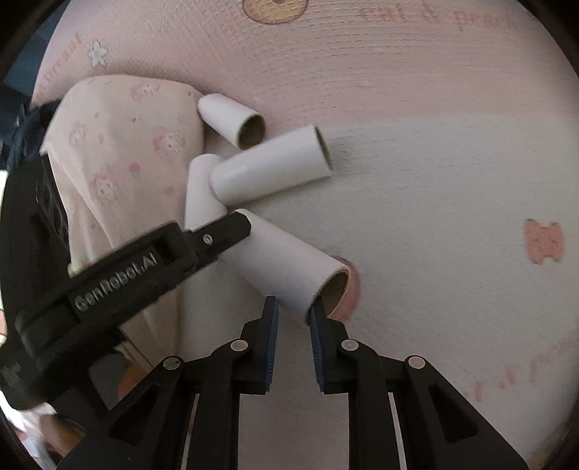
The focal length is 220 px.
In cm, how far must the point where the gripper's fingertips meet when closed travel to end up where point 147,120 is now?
25.0

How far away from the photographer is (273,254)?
4.79 inches

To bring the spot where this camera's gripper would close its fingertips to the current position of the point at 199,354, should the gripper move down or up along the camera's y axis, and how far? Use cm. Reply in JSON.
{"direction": "down", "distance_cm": 7.9}

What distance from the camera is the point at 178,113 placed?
0.213m

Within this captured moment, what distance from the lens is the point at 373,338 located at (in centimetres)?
16.0

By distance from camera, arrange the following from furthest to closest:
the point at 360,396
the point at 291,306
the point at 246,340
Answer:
1. the point at 291,306
2. the point at 246,340
3. the point at 360,396

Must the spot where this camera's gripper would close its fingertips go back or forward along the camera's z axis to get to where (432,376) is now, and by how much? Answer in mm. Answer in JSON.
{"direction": "back", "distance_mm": 74}

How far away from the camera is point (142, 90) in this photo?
0.598ft

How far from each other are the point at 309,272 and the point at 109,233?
19.1 centimetres

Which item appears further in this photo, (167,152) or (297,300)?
(167,152)

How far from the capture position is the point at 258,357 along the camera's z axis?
7.3cm

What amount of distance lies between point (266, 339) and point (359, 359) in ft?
0.120

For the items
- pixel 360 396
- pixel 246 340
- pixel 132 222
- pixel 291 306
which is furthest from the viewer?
pixel 132 222

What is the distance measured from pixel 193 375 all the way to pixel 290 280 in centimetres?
6.7

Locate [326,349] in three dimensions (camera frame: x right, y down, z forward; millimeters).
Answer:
(14, 40, 76)

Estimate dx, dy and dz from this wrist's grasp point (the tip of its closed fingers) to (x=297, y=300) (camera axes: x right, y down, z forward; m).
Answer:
(0.003, -0.007, -0.019)

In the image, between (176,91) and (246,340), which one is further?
(176,91)

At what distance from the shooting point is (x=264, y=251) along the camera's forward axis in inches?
4.87

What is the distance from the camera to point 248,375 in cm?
6.4

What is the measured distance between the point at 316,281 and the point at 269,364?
0.048 metres

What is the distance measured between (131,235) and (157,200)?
45 mm

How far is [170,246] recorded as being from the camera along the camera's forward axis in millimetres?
77

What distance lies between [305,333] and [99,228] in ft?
0.729

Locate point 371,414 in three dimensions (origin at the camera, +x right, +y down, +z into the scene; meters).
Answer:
(0.022, 0.046, 0.044)

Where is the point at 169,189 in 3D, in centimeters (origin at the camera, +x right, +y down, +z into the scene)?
(-12.8, -5.7, 20.9)

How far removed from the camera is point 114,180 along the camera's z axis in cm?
16.7

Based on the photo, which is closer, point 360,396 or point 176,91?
point 360,396
